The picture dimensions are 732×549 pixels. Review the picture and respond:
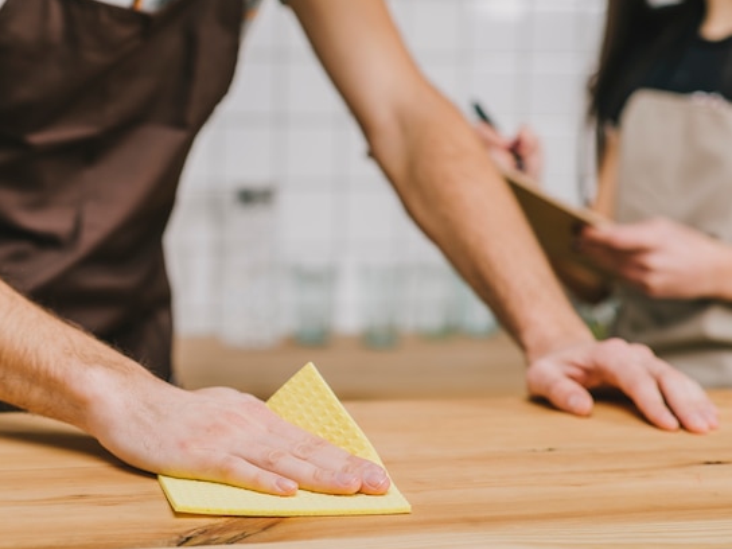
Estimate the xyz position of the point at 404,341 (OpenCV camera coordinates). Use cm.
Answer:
(8, 14, 228)

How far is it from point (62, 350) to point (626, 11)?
1.20 meters

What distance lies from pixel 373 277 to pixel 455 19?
622 mm

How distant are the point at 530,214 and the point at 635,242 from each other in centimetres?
14

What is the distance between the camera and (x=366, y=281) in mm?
2354

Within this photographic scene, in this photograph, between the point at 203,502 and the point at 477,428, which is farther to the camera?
the point at 477,428

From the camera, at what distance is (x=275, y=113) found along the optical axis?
7.67 ft

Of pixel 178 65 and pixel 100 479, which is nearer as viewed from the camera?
pixel 100 479

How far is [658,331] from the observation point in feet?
4.96

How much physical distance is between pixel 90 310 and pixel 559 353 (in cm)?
53

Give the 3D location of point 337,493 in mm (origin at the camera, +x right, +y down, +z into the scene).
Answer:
(-20, 148, 714)

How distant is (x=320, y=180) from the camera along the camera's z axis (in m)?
2.38

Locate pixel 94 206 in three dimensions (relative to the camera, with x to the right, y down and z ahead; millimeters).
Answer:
(-298, -75, 1157)

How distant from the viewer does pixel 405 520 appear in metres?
0.67

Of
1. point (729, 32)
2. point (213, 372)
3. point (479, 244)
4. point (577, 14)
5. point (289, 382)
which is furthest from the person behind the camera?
point (577, 14)

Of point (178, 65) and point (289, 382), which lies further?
point (178, 65)

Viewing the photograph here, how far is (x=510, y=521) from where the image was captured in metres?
0.67

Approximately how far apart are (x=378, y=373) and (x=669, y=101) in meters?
0.83

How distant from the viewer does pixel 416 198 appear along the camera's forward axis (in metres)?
1.26

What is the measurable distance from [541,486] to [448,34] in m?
1.81

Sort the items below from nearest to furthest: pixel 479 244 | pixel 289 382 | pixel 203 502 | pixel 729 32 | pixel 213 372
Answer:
pixel 203 502 → pixel 289 382 → pixel 479 244 → pixel 729 32 → pixel 213 372

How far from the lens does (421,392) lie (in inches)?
80.2

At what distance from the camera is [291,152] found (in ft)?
7.72
